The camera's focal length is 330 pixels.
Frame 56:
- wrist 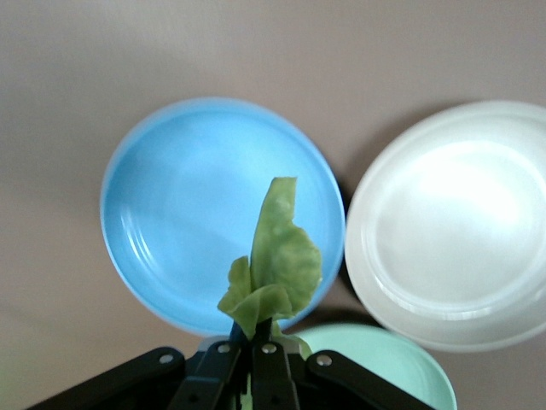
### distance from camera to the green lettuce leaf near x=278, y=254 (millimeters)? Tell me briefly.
147 mm from the camera.

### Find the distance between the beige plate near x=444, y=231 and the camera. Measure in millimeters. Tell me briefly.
I'd say 262 mm.

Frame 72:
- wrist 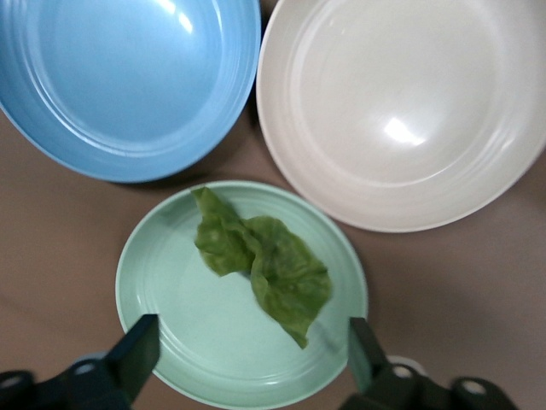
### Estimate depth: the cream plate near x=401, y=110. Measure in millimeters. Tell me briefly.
It's 216 mm away.

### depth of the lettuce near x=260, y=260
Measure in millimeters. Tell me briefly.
About 232 mm.

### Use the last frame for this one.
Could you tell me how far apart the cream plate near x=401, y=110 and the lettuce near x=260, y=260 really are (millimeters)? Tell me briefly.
Best guess: 138 mm.

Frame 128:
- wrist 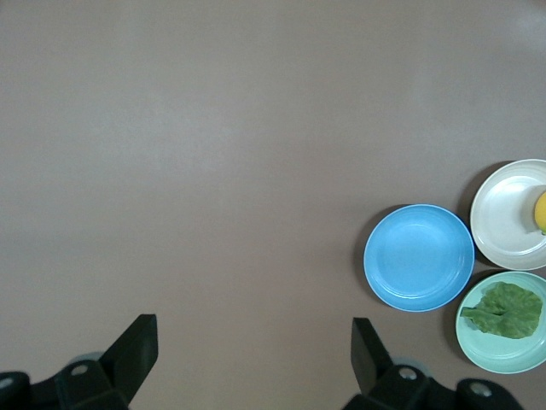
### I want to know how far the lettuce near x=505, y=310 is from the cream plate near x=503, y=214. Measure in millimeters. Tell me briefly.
Estimated: 175 mm.

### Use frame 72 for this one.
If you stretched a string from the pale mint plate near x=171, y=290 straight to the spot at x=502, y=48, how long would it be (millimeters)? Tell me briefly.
I get 282 mm.

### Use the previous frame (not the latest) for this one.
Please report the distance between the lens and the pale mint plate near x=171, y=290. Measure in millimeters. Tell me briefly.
I'd say 262 mm.

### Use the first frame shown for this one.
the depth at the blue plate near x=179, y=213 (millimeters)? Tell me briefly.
I'd estimate 275 mm.

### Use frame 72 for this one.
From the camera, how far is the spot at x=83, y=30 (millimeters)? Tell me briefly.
Roughly 223 mm from the viewpoint.

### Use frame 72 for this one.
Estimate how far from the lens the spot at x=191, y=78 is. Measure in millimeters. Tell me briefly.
221 mm.

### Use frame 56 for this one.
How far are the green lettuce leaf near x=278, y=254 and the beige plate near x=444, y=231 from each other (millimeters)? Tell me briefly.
My estimate is 176 mm.

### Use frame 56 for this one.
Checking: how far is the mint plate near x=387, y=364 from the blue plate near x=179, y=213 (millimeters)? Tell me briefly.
~225 mm

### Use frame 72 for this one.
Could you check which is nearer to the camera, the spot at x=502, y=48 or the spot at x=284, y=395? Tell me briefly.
The spot at x=502, y=48.

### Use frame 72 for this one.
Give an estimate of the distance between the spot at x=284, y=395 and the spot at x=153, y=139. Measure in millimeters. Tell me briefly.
Around 220 mm.

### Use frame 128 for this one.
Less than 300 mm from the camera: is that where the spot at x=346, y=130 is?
No

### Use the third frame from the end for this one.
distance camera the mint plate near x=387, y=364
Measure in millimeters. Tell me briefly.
It's about 291 mm away.

